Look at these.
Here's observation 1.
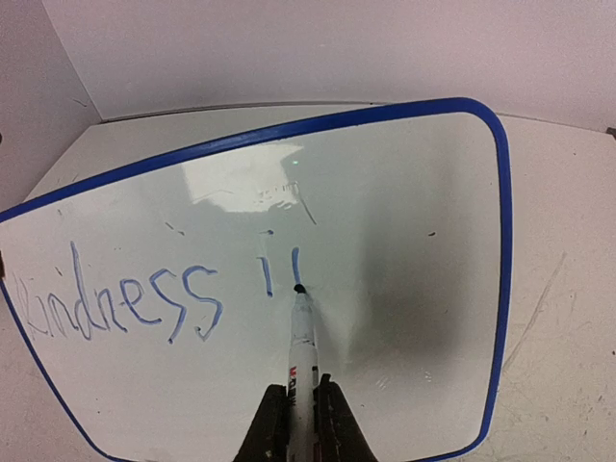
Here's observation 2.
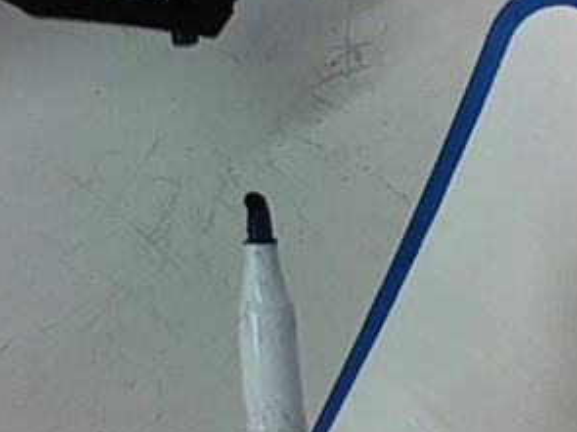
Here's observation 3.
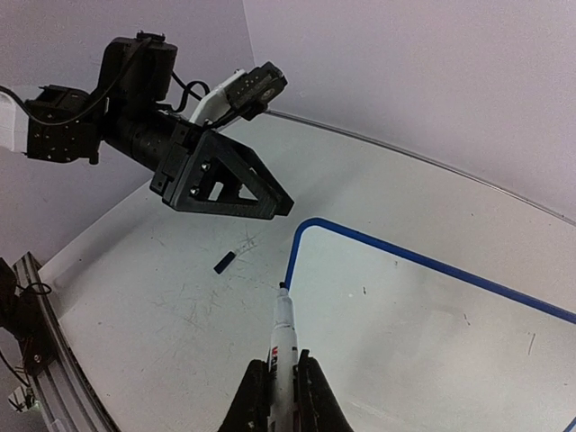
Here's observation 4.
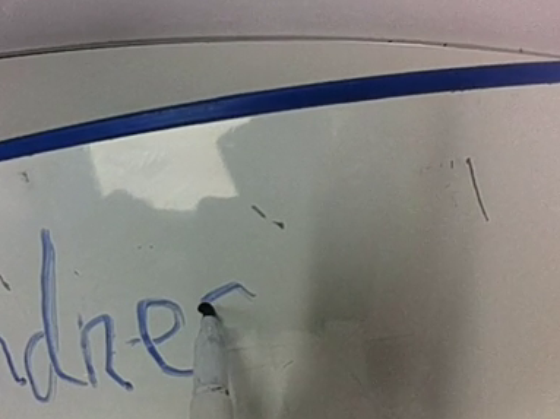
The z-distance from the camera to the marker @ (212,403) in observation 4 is eleven centimetres.
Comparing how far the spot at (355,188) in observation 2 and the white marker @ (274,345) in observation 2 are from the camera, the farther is the spot at (355,188) in observation 2.
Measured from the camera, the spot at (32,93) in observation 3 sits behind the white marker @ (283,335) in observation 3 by twelve centimetres.
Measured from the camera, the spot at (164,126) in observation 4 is thirteen centimetres away.
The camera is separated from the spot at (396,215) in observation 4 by fourteen centimetres.
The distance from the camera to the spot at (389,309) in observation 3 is twenty-two centimetres.
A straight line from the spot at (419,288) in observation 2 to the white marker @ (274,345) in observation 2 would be eleven centimetres long.
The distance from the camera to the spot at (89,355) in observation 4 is fourteen centimetres.
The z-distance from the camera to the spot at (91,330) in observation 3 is forty-two centimetres.
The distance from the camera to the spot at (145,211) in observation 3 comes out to sixty-one centimetres.
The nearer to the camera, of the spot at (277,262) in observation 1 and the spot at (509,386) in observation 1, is the spot at (277,262) in observation 1.
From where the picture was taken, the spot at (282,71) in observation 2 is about forty centimetres away.
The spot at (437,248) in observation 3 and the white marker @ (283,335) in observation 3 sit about forty-one centimetres from each other.
